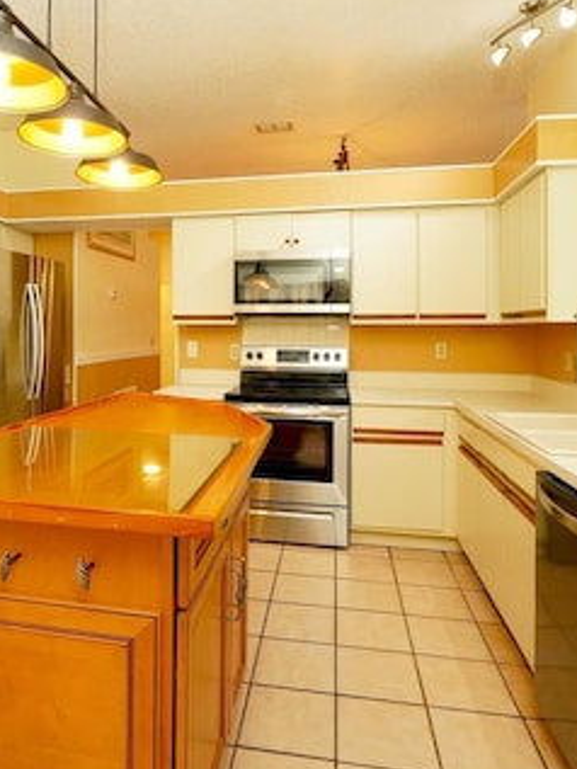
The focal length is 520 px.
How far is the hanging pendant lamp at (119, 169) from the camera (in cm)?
221.3
